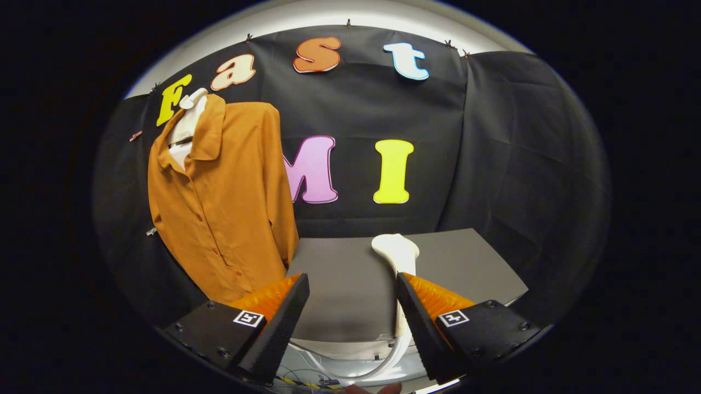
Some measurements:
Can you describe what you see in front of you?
An orange-brown long-sleeved shirt hangs in front of a black curtain decorated with colourful letters, with a white steamer-like device and a grey flat surface nearby and my gripper's jaws at the bottom.
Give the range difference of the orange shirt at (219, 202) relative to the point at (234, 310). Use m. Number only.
0.205
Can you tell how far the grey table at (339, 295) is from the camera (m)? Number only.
0.280
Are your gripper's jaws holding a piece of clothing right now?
No, they aren't.
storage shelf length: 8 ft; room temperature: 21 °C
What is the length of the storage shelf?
8 ft
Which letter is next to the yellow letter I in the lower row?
The purple letter M
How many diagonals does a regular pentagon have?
A regular pentagon has five diagonals.
